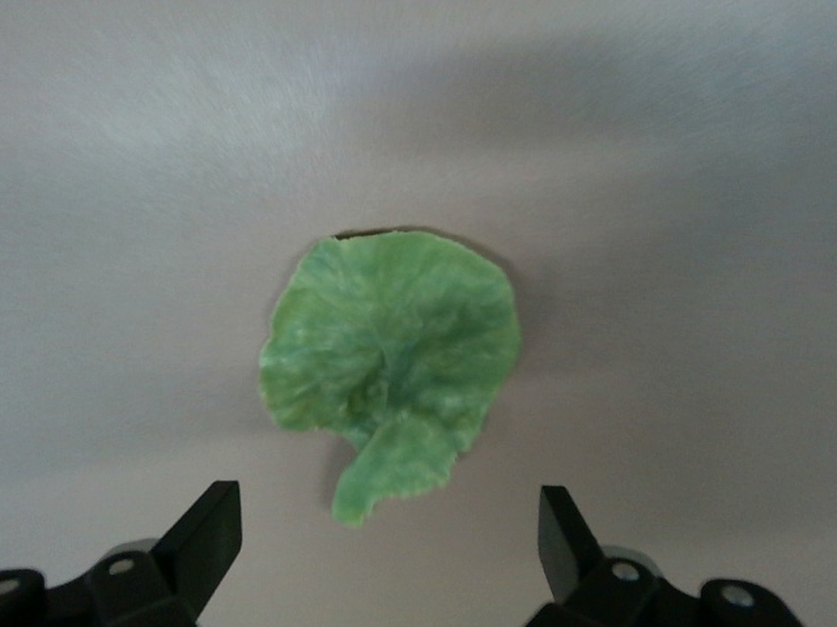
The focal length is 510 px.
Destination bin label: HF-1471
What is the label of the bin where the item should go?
Bin HF-1471
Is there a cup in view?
No, there is no cup in view.
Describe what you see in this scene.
A crinkled green leaf, which looks like lettuce, lies on a smooth, softly shiny grey surface. Two black gripper fingers reach in from the bottom corners. Nothing else is on the surface.
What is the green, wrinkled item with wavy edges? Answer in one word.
Lettuce
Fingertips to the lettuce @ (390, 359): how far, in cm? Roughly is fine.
~7 centimetres
